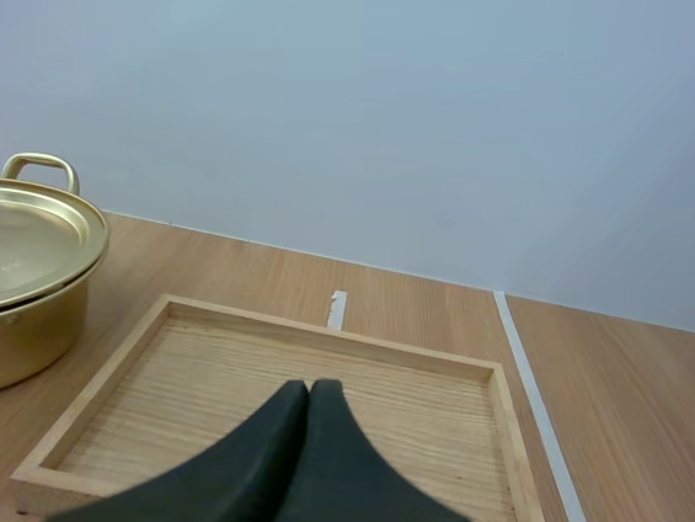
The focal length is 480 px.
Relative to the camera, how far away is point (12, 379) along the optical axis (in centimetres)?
28.8

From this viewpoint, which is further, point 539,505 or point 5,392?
point 5,392

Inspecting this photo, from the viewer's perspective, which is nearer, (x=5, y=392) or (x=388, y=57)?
(x=5, y=392)

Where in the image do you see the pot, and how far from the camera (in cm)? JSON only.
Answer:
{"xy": [19, 286], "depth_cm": 26.4}

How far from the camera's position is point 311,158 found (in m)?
0.456

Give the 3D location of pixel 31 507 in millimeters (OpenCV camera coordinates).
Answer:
(-151, 118, 229)

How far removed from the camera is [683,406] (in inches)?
15.34

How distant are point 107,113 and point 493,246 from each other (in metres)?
0.394

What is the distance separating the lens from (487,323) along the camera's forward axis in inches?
17.73

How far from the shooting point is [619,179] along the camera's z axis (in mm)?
436

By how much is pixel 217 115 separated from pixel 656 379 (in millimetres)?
468

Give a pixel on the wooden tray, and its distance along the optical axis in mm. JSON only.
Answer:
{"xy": [327, 331], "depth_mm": 356}

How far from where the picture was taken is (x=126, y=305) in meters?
0.379

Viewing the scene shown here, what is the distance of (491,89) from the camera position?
0.410 m

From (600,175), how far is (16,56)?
541 millimetres

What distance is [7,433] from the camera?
10.44 inches

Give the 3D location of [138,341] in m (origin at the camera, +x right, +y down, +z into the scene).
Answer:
(-0.136, 0.053, 0.314)

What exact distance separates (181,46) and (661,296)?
0.532m

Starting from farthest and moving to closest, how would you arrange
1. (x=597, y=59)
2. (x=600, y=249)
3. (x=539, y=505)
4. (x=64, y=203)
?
(x=600, y=249) → (x=597, y=59) → (x=64, y=203) → (x=539, y=505)
